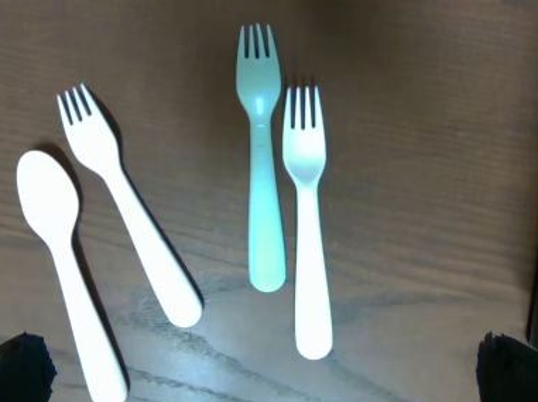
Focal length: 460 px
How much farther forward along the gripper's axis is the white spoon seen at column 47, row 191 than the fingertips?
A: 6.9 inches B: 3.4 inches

A

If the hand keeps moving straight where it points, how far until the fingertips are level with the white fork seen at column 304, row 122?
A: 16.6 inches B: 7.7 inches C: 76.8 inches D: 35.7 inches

B

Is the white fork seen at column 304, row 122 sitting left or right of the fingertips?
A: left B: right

B

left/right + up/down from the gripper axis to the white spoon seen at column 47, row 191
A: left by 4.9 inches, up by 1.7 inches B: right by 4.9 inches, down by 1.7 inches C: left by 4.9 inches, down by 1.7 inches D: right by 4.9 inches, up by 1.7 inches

C

